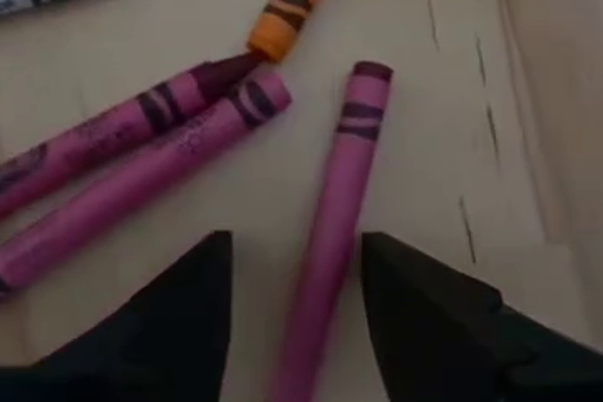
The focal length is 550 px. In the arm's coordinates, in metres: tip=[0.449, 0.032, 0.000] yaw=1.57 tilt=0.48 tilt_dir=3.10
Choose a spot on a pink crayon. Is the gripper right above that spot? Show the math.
Pink crayon: pixel (325, 228)
Spot straight below the gripper: (308, 260)
Offset right in the picture: about 0.003 m
Offset up in the picture: about 0.006 m
Picture right, in the arm's axes = (cos(yaw), sin(yaw)) = (cos(1.57), sin(1.57)) = (0.001, 1.000)
Picture up, in the arm's axes = (-sin(yaw), cos(yaw)) = (-1.000, 0.001)
Move = offset right * picture right + offset up * picture up = 0.003 * (0.001, 1.000) + 0.006 * (-1.000, 0.001) = (-0.006, 0.003) m
Goal = tip + move = (0.449, 0.032) + (-0.006, 0.003) = (0.443, 0.035) m
Length of the move = sqrt((-0.006)^2 + 0.003^2) = 0.007 m
Lined up (within 0.02 m)? 0.007 < 0.02, so yes
